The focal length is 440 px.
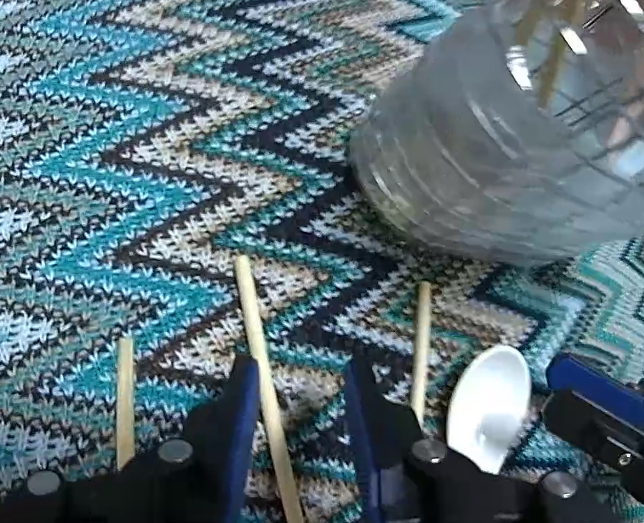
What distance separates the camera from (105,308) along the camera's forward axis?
131 millimetres

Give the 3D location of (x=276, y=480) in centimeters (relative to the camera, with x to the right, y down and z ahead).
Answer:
(-1.5, 7.5, 13.7)

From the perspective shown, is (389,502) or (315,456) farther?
(315,456)

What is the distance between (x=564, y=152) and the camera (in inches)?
4.39

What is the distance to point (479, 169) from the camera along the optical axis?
135 mm

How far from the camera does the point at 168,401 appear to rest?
13.1 cm

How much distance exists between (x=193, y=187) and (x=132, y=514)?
119mm

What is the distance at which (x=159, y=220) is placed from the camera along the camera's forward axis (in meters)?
0.148

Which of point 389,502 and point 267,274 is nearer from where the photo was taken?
point 389,502

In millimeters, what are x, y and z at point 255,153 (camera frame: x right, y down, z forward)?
(-27, -43, 170)

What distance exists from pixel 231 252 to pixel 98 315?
0.171 ft

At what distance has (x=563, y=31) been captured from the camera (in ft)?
0.312

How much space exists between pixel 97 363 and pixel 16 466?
0.046 m

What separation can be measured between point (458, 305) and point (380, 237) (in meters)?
0.048

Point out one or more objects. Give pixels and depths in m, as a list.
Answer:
- chopstick (270, 415): 0.141 m

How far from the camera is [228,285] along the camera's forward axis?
0.495 ft

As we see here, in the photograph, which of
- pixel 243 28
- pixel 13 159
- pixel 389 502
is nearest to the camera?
pixel 389 502

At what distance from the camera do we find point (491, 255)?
0.639ft
